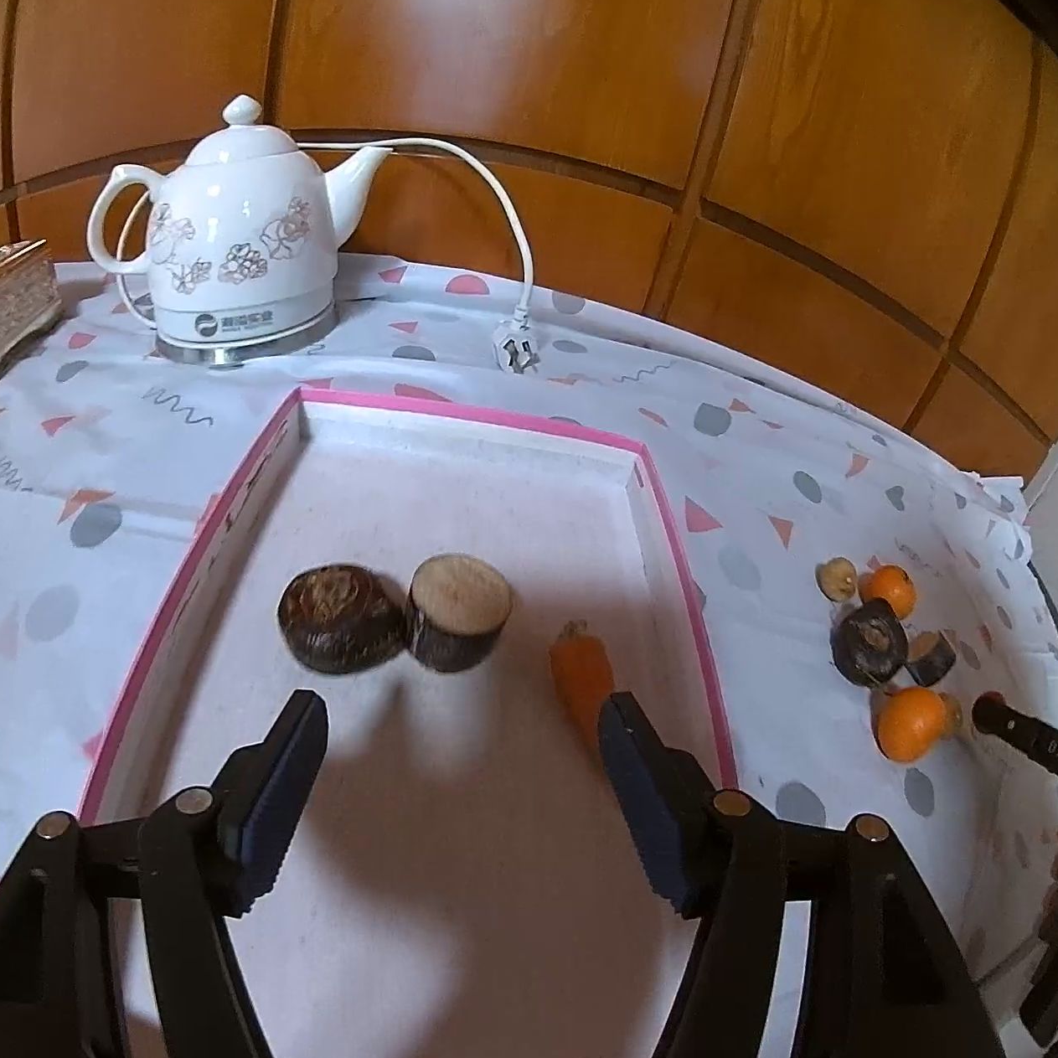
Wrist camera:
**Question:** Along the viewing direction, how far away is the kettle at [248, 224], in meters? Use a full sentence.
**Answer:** The range from the camera to the kettle at [248, 224] is 0.259 m.

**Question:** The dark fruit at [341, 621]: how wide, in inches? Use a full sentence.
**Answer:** The dark fruit at [341, 621] is roughly 1.5 in across.

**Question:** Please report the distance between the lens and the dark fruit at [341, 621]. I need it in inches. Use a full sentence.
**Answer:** The estimated depth of the dark fruit at [341, 621] from the camera is 6.5 in.

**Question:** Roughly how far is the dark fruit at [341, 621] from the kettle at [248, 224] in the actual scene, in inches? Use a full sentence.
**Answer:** The Euclidean distance from the dark fruit at [341, 621] to the kettle at [248, 224] measures 10.7 in.

